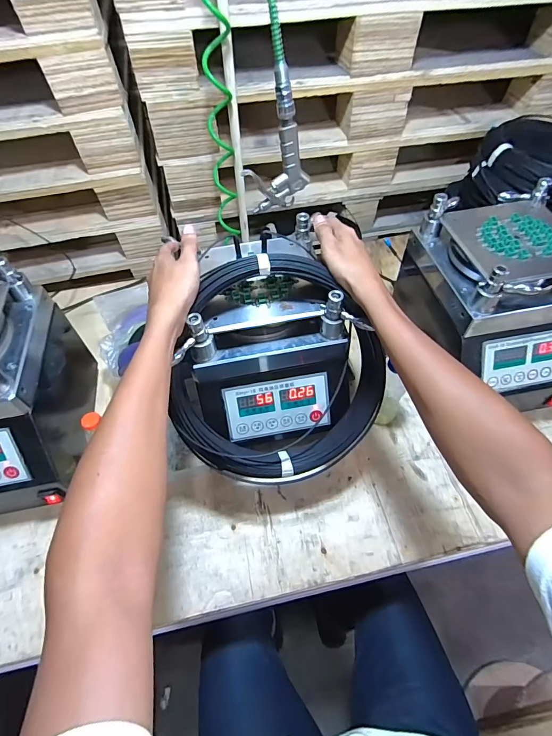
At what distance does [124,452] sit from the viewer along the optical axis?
29.6cm

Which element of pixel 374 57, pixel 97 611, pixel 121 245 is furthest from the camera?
pixel 121 245

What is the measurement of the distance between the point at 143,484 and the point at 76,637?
102mm

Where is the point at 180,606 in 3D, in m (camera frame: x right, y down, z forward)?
(-0.137, 0.341, 0.527)

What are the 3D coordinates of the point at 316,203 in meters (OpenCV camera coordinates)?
(0.108, -0.438, 0.983)

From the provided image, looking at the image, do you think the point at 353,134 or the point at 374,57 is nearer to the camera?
the point at 374,57

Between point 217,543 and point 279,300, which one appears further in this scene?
point 217,543

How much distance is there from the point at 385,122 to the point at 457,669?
152.9 cm

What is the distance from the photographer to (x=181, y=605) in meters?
0.527

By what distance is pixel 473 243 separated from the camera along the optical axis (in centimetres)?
54.7

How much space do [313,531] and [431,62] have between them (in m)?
0.994

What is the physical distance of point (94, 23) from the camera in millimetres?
655

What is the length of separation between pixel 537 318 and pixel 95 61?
887mm

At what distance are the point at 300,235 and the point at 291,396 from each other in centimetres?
25.1

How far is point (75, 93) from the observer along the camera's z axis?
71.7cm

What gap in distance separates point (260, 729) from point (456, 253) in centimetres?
72.1

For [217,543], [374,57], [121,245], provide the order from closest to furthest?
[217,543]
[374,57]
[121,245]

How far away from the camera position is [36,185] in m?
0.829

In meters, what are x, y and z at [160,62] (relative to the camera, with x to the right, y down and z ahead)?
(-0.221, -0.584, 0.705)

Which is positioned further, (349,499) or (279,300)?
(349,499)

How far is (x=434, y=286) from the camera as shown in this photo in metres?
0.593

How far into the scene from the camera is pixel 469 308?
0.527 meters

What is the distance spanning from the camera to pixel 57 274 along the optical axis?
1.028m
